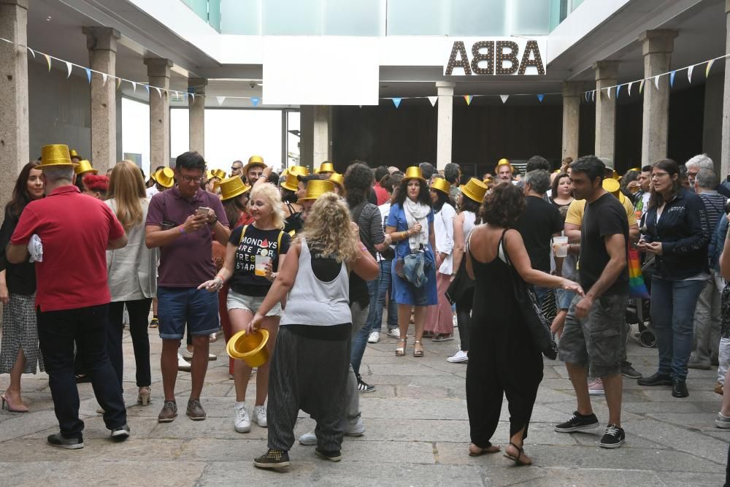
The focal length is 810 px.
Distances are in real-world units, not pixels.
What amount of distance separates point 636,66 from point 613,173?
12.0 m

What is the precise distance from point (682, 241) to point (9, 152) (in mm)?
8112

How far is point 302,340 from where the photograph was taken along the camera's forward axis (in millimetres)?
4434

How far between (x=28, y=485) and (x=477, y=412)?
2431 millimetres

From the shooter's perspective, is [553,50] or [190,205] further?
[553,50]

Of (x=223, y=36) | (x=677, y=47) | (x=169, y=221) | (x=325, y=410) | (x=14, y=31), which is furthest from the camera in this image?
(x=223, y=36)

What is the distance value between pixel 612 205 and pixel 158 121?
15417mm

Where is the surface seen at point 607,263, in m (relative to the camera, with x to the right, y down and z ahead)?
(1.45, 0.12, 4.86)

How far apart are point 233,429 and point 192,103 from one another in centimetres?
1804

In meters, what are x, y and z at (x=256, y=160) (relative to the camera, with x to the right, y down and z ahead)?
(-1.21, -0.93, 9.07)

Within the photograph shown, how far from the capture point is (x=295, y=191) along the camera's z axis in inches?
316

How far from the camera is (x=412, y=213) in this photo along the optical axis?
7.87m

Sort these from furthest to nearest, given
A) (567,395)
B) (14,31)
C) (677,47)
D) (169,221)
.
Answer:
(677,47) → (14,31) → (567,395) → (169,221)

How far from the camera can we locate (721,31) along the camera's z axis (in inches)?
595

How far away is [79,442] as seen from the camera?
189 inches

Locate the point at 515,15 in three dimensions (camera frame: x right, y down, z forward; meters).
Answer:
(3.70, -5.60, 19.98)

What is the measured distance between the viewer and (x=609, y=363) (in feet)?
16.1

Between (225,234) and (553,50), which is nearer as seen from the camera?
(225,234)

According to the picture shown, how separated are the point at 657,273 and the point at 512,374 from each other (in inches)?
101

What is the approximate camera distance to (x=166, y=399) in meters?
5.41

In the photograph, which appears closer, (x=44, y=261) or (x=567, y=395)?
(x=44, y=261)

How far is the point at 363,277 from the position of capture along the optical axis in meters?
4.74

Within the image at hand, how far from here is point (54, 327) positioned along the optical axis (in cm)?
472
